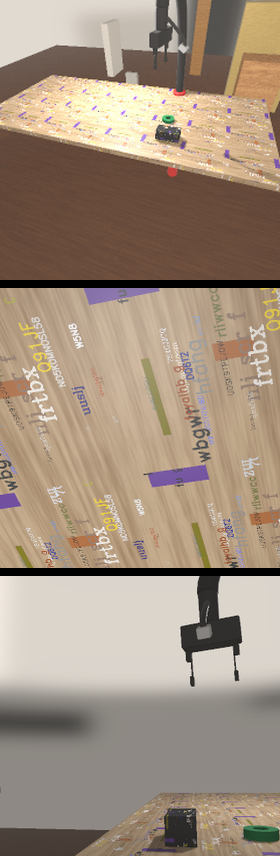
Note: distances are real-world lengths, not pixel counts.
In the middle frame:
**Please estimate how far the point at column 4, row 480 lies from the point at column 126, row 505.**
5.1 inches

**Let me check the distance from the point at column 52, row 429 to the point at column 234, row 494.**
7.7 inches

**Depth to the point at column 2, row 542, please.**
25.2 inches

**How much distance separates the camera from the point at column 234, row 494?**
22.0 inches

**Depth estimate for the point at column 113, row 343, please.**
18.5 inches

